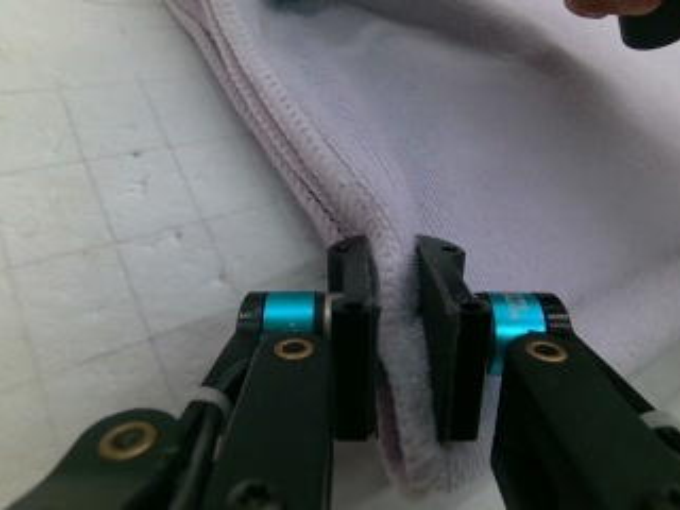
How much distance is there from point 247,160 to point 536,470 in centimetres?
9.5

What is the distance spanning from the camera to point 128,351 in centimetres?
9.1

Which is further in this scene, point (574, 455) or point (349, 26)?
point (349, 26)

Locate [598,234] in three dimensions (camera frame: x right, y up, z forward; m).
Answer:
(0.089, 0.007, 0.158)

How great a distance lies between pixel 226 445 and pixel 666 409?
0.120 m

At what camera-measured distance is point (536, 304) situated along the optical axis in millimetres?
77

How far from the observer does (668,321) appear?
0.141 m

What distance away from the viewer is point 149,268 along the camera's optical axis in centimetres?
10.1

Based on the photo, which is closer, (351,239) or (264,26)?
(351,239)

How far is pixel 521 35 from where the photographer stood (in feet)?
0.630

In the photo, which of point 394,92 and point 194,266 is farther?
point 394,92

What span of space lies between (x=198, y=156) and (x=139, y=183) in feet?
0.057

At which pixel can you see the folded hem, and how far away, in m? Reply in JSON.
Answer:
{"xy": [396, 319], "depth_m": 0.091}

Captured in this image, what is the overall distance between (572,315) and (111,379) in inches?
4.54

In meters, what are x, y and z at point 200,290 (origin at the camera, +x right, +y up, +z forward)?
(-0.031, -0.008, 0.103)

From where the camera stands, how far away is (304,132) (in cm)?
10.4

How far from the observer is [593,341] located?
123 mm

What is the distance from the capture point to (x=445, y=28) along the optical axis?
179 millimetres
